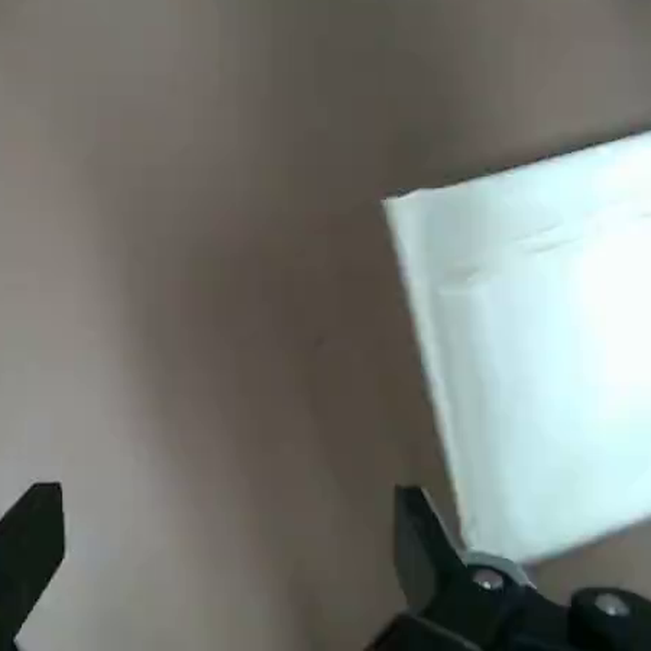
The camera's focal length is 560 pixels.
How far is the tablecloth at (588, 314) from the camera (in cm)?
39.2
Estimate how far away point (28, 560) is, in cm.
12.0
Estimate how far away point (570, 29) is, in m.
0.387
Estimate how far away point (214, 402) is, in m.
0.356
